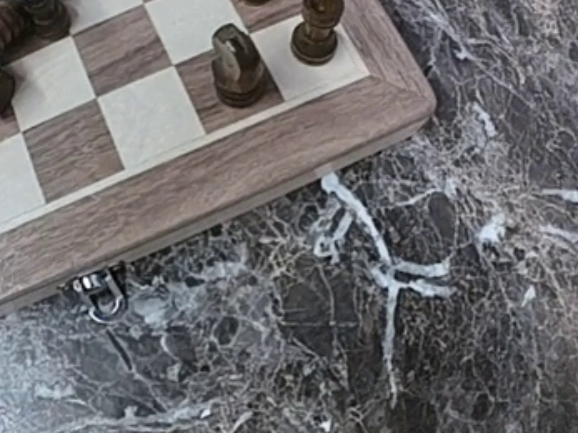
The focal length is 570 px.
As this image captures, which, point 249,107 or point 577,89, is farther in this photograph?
point 577,89

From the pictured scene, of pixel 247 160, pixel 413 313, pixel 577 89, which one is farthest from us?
pixel 577 89

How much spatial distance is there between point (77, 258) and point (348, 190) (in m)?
0.105

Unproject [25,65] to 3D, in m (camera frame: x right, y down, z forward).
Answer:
(-0.098, -0.057, 0.194)

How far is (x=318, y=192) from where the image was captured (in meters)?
0.221

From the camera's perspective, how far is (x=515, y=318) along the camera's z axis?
0.218 meters

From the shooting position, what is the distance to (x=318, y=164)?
19.8cm

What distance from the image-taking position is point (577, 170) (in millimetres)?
234

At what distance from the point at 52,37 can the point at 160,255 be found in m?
0.093

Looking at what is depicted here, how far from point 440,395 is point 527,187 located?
9.2cm

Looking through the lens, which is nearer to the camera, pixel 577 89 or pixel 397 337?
pixel 397 337

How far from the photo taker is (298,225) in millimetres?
217

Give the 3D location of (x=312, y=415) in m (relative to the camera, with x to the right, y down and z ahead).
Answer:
(0.010, 0.073, 0.204)

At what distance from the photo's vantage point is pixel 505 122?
0.235 m

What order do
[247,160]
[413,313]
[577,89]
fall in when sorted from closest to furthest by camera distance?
[247,160]
[413,313]
[577,89]

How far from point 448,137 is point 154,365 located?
0.483 feet

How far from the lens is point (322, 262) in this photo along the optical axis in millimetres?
216

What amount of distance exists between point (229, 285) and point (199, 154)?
5.1 cm

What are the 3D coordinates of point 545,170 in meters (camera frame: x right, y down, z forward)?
(0.112, -0.018, 0.232)

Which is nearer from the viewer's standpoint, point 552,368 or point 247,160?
point 247,160

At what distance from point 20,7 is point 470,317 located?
0.681 feet

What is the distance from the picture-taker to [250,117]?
198 millimetres

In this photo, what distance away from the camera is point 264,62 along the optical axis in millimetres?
202
